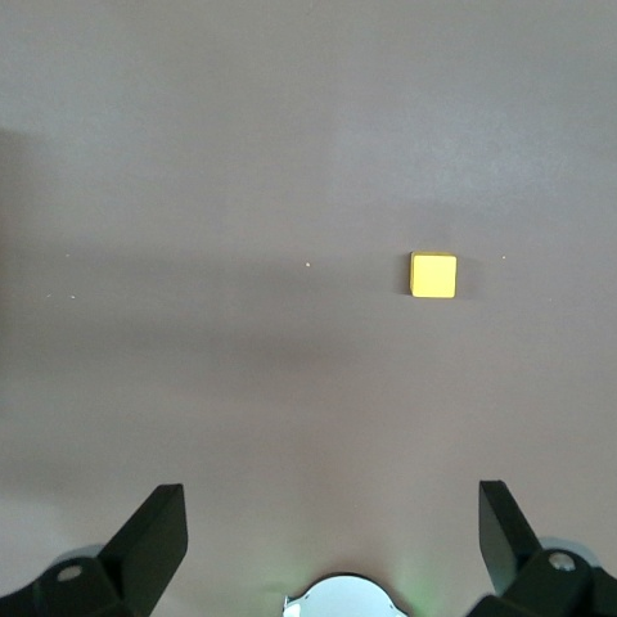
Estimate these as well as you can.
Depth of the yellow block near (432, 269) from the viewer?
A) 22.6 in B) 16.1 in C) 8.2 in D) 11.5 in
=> A) 22.6 in
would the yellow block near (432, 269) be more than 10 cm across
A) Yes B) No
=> B) No
